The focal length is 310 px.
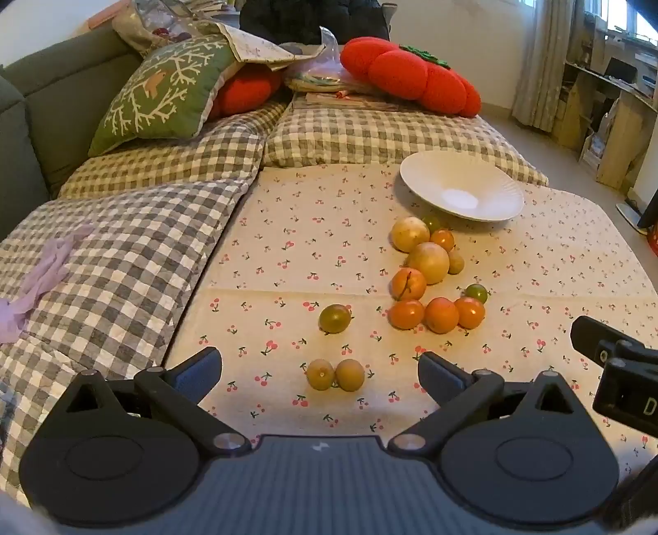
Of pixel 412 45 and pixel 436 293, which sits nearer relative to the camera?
pixel 436 293

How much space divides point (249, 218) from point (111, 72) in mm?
761

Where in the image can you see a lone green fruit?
(335,318)

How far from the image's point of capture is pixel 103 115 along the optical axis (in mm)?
596

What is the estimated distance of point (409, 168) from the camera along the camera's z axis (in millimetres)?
468

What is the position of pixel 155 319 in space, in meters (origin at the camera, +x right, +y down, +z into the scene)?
(-0.175, 0.040, 0.293)

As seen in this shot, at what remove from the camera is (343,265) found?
1.245 feet

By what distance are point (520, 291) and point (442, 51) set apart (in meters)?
2.345

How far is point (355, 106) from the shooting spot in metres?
0.607

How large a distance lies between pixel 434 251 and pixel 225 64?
557 mm

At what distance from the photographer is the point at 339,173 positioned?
1.719ft

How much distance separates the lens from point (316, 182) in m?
0.506

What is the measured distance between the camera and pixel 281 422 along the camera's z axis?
0.824ft

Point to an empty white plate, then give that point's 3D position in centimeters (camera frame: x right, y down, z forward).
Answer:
[494,181], at (30.6, -17.6, 45.7)

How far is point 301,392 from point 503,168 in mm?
569

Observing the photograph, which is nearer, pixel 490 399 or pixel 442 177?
pixel 490 399

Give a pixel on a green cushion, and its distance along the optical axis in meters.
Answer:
[165, 91], 0.460 meters

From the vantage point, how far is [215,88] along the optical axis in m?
0.502

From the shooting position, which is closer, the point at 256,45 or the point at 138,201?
the point at 138,201

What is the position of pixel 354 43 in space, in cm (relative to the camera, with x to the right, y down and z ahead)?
(8.2, -56.0, 55.8)
